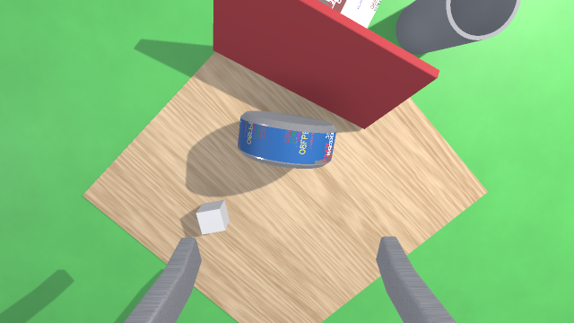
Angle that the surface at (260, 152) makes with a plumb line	62 degrees
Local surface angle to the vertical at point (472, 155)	90 degrees
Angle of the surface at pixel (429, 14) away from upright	0 degrees
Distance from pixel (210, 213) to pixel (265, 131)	125 mm
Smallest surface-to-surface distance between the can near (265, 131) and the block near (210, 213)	72 mm
